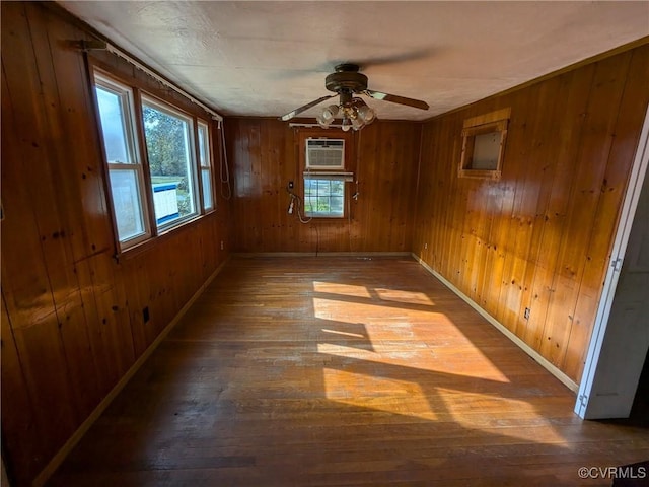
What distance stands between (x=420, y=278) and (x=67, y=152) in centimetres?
402

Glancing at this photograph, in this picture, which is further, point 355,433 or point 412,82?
point 412,82

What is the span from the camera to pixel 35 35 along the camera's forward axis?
1.44 metres

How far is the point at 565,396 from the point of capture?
2.12m

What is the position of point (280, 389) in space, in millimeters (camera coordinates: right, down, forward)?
(-312, 1029, 2139)

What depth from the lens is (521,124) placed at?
2.74 meters

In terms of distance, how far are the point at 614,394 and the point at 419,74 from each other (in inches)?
102

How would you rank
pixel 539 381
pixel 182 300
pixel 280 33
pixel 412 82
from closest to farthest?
pixel 280 33 → pixel 539 381 → pixel 412 82 → pixel 182 300

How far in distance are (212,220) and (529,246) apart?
3.70 meters

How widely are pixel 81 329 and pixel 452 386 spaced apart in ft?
7.98

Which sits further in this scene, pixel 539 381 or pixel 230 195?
pixel 230 195

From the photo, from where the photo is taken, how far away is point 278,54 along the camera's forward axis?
2053mm

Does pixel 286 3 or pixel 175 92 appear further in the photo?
pixel 175 92

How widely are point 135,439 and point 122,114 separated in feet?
7.05

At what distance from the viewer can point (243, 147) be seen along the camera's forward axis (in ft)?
15.8

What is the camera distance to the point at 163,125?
2896 millimetres

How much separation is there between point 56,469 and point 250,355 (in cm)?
125

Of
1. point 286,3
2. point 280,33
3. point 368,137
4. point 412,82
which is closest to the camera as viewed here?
point 286,3

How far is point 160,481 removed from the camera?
1495 mm

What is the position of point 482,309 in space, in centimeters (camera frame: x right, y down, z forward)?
(172, 72, 329)

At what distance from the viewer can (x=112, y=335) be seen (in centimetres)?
201

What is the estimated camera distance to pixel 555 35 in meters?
1.69

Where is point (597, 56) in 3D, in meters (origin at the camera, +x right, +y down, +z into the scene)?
(1.78, -1.22, 1.97)
